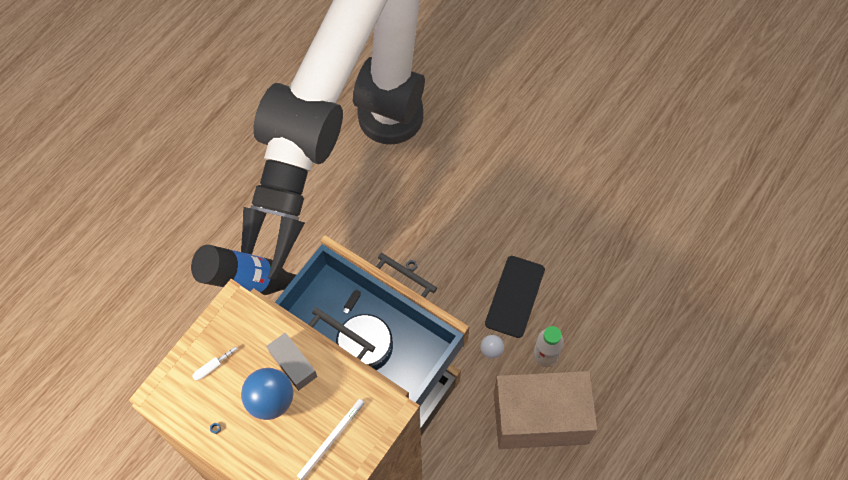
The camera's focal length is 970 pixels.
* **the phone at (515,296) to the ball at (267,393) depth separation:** 0.60 metres
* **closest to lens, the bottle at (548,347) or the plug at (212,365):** the plug
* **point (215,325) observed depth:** 1.33 metres
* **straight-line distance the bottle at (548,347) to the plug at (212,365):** 0.64 metres
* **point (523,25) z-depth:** 2.10 metres
